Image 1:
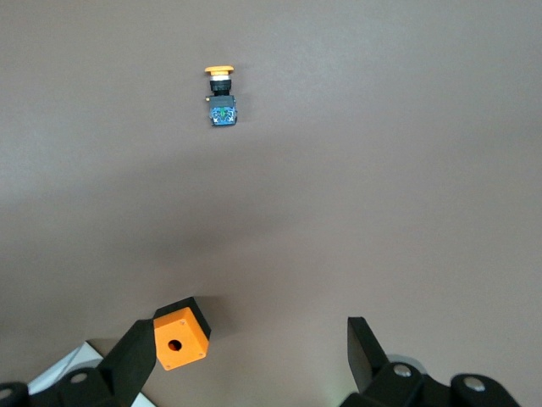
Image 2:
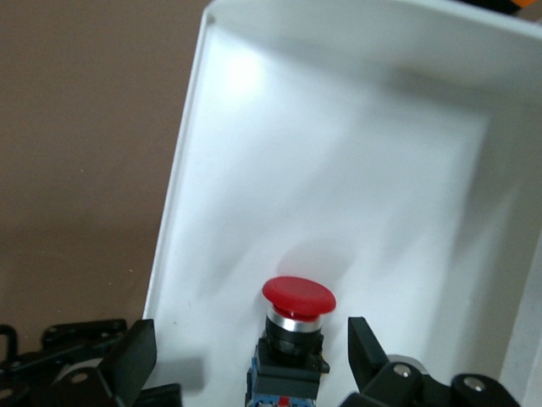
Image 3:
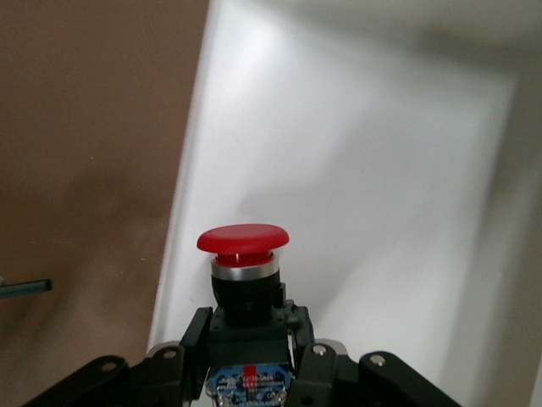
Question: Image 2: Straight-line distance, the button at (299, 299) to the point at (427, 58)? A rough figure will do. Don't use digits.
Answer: One hundred ninety millimetres.

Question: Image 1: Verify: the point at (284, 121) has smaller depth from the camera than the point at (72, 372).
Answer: No.

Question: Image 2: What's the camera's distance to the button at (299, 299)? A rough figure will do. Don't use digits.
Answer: Two hundred thirty millimetres.

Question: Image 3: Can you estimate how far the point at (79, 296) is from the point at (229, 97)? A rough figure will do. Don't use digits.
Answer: Two hundred forty-seven millimetres.

